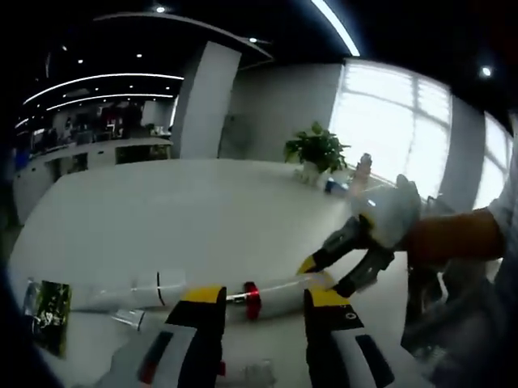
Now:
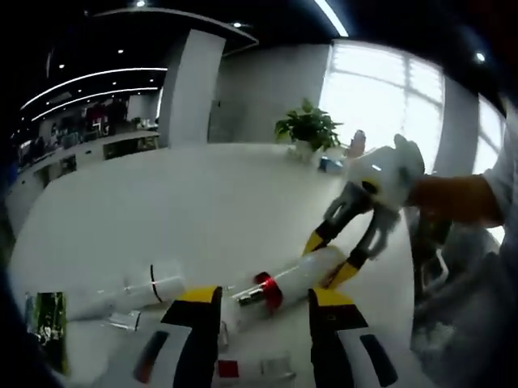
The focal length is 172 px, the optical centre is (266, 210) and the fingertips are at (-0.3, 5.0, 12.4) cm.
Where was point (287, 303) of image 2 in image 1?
[271, 315]
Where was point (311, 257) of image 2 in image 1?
[303, 278]
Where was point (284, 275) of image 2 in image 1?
[270, 290]
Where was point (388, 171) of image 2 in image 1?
[384, 209]
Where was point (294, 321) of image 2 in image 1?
[276, 332]
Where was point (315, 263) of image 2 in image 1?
[306, 283]
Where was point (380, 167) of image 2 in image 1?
[377, 204]
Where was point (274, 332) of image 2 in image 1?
[257, 340]
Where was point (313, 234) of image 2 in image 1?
[309, 257]
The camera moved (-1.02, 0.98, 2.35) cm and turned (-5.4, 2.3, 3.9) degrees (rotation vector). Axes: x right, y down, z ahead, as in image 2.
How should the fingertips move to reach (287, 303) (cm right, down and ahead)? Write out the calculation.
Same point in image 1: (271, 315)
Lens distortion: too large to triangulate
Estimated depth ≈ 16.2 cm
Right of the camera ≈ 2.2 cm
Down from the camera ≈ 9.9 cm
Offset = (right, down, depth) - fingertips = (2.2, 9.9, 16.2) - (-0.3, 5.0, 12.4) = (2.5, 4.9, 3.8) cm
Between the fingers? no
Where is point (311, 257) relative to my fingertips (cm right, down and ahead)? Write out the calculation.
Same point in image 1: (303, 278)
Lens distortion: too large to triangulate
Estimated depth ≈ 19.6 cm
Right of the camera ≈ 5.4 cm
Down from the camera ≈ 5.7 cm
Offset = (right, down, depth) - fingertips = (5.4, 5.7, 19.6) - (-0.3, 5.0, 12.4) = (5.7, 0.7, 7.2) cm
Between the fingers? no
